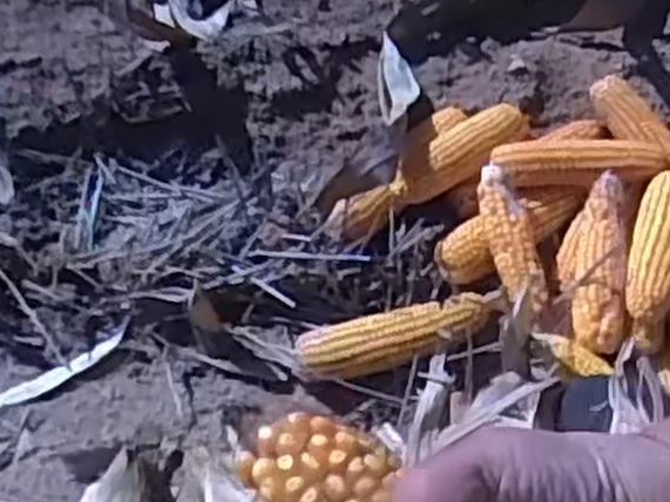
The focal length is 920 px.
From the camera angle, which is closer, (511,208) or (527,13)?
(511,208)

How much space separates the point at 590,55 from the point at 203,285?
18.60 inches

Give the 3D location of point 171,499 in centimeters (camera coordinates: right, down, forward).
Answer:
(-13.8, 22.4, 87.2)

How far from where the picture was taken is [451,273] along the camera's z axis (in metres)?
0.89

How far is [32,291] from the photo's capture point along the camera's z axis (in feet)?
3.33

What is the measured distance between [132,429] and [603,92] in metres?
0.57

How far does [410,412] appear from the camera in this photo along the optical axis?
2.835ft

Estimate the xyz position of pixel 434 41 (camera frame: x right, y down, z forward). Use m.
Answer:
(0.129, -0.256, 1.144)

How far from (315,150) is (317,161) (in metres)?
0.01

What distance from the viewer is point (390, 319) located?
0.87 m

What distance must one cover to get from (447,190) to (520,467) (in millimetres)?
666

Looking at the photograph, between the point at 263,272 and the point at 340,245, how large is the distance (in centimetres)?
7.9

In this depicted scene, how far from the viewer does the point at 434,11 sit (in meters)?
1.09

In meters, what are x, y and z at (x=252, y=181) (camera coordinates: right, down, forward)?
(-0.073, -0.069, 0.968)

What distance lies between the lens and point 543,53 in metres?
1.01

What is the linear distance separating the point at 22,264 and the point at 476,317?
50.0 cm

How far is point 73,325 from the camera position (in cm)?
102.2

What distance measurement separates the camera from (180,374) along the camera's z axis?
3.127 feet

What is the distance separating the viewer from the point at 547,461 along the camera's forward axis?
278 millimetres

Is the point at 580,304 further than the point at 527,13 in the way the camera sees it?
No
